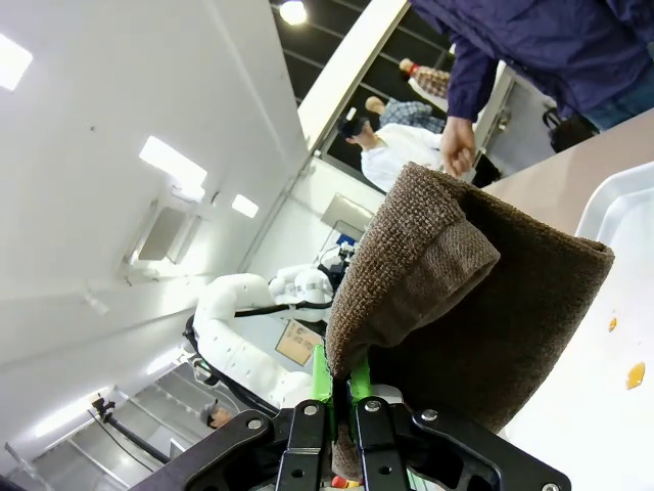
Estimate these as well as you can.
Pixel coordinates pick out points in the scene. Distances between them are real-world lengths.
Operator: What distance is there between the spot at pixel (162, 255) and the spot at pixel (535, 194)?
Robot: About 10.6 feet apart.
Operator: Quick one: the spot at pixel (89, 20) or the spot at pixel (130, 145), which is farther out from the camera?
Robot: The spot at pixel (130, 145) is further.
Operator: Please give distance of the spot at pixel (321, 164) from the spot at pixel (89, 20).
Robot: About 15.8 feet apart.
Operator: in the picture how much farther away the spot at pixel (246, 41) is than the spot at pixel (46, 48)
Robot: It's 5.1 feet farther away.
Operator: Which of these is closer to the viewer: the spot at pixel (321, 164) or the spot at pixel (162, 255)?
Robot: The closer one is the spot at pixel (162, 255).
